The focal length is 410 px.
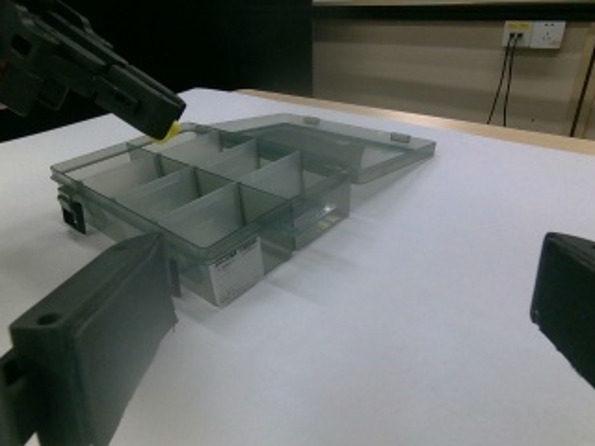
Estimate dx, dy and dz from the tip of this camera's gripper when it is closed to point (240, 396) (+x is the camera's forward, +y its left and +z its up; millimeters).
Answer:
(65, 38, -69)

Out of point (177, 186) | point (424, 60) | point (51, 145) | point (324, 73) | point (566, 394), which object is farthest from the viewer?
point (324, 73)

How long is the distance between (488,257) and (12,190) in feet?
1.37

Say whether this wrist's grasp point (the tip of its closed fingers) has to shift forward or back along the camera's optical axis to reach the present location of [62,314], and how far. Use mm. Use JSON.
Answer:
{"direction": "back", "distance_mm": 51}

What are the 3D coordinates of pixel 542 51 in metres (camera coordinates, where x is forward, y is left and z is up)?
(1.240, -0.775, 0.546)

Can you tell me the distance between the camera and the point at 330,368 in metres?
0.18

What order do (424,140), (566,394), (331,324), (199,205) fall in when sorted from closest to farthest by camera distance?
1. (566,394)
2. (331,324)
3. (199,205)
4. (424,140)

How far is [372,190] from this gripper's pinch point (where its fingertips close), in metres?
0.23

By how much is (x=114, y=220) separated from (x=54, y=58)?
0.10m

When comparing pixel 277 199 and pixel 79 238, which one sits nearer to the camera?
pixel 277 199

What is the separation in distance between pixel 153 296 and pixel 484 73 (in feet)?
5.07

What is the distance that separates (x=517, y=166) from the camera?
347 mm

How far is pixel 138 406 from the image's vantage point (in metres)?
0.18

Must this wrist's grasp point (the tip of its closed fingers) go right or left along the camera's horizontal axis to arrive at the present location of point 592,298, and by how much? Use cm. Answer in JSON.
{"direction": "right", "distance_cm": 3.7}

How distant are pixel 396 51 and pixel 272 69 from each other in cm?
55.7

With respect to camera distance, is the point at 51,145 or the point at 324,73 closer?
the point at 51,145

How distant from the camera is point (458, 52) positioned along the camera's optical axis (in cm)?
138.3

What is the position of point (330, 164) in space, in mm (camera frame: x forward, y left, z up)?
(295, -24, 43)

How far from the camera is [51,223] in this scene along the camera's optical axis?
12.81 inches

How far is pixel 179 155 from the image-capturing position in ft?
1.12

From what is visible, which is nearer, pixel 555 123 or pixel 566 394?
pixel 566 394

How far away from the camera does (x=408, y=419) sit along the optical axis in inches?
6.32

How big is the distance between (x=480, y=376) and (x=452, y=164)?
0.23m

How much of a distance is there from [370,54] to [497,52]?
0.47m

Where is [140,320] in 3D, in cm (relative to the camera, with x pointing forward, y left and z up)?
(7.7, 3.0, -1.8)

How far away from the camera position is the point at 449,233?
10.66 inches

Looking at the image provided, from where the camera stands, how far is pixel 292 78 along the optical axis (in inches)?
52.16
